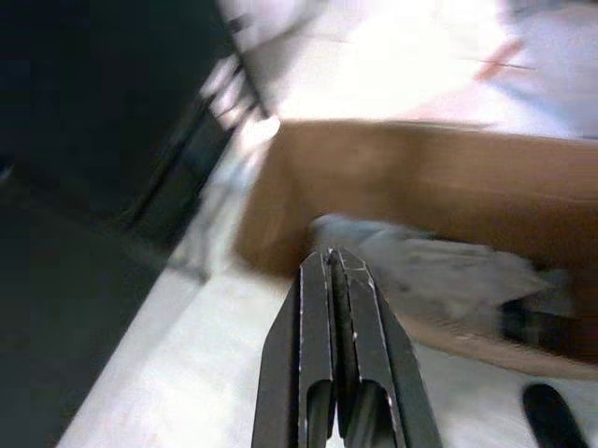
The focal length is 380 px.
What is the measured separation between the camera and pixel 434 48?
970 millimetres

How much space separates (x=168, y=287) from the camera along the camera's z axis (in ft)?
2.954

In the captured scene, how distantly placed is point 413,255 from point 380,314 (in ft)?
1.971

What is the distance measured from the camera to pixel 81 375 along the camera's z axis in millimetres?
779

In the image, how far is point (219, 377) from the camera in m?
0.783

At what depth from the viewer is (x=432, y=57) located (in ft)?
3.151

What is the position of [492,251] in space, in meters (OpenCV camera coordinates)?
(0.316, 0.048, 0.629)

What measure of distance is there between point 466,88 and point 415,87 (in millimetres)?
118

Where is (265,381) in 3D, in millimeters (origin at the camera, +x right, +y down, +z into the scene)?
(-7, 29, 69)

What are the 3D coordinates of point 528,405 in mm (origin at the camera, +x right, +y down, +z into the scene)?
(368, 298, 616)

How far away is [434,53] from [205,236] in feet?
2.415

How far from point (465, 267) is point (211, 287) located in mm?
538

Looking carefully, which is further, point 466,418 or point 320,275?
point 466,418

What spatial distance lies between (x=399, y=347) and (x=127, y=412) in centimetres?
92.2

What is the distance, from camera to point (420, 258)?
65.0 centimetres

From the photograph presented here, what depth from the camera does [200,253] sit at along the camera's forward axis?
91.6cm

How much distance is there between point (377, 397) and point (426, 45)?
3.553 feet

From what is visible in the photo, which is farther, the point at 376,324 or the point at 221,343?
the point at 221,343

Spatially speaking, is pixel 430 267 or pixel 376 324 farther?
pixel 430 267

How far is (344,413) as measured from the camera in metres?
0.070

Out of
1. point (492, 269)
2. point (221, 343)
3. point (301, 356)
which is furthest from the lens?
point (221, 343)

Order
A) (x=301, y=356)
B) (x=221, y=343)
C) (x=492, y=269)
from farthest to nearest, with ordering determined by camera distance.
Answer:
1. (x=221, y=343)
2. (x=492, y=269)
3. (x=301, y=356)

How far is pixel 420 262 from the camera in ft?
2.124
